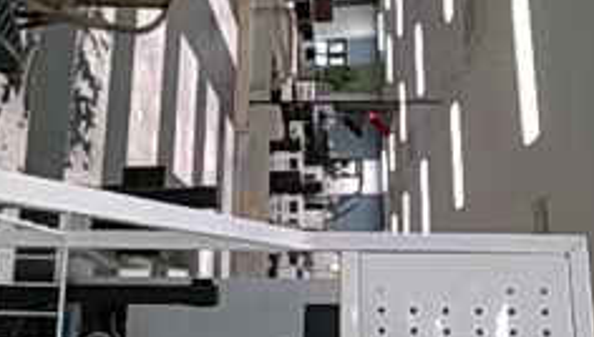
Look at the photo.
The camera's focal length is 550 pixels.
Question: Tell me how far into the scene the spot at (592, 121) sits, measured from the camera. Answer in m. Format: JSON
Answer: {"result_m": 3.33}

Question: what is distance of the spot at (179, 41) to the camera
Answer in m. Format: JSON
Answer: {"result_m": 4.61}

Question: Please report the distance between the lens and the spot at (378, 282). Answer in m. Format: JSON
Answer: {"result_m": 0.44}

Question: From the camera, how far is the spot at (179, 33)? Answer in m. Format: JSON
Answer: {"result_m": 4.62}

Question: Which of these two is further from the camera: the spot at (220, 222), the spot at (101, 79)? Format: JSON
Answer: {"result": "spot at (101, 79)"}

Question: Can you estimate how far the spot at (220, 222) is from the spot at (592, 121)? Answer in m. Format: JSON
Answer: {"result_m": 3.44}

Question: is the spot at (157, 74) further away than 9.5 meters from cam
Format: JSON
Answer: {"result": false}

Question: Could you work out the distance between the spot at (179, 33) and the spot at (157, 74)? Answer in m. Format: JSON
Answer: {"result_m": 0.80}

